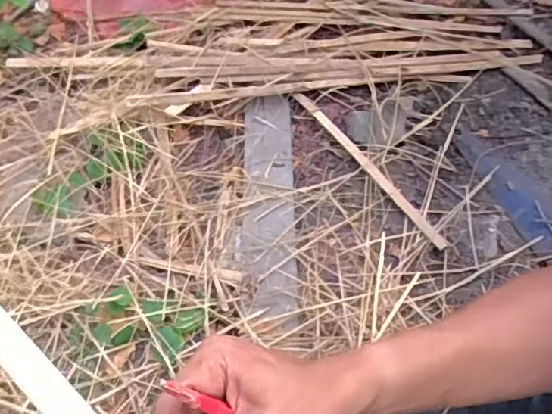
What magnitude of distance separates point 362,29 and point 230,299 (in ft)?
2.294

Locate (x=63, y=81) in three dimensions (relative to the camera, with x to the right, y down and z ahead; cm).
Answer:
(-44.0, -26.0, 109.9)

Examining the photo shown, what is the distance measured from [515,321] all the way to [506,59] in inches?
36.80

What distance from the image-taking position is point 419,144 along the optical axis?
1.014m

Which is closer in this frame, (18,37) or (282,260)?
(282,260)

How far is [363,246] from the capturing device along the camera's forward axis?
0.888m

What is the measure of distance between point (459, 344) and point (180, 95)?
2.658ft

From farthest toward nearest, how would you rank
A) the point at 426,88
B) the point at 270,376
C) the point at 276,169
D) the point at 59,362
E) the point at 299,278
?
the point at 426,88 > the point at 276,169 > the point at 299,278 > the point at 59,362 > the point at 270,376

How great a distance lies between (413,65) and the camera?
1.139 m

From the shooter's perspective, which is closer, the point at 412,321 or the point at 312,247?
the point at 412,321

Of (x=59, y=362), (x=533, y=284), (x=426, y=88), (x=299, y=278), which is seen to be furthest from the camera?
(x=426, y=88)

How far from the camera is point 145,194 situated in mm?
962

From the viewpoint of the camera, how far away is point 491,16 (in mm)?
1224

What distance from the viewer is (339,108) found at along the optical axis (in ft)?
3.618

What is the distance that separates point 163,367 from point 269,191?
0.370 metres

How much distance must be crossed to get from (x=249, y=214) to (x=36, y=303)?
0.378m

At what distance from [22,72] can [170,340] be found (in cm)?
73.8

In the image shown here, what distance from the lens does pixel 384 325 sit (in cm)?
80.6

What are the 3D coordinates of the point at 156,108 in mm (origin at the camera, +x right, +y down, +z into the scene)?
(-232, -191, 1029)

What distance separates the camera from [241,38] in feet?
3.785

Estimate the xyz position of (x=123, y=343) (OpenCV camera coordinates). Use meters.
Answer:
(-0.236, 0.211, 0.814)

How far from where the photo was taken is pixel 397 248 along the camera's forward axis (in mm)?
895

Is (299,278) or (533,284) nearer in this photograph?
(533,284)
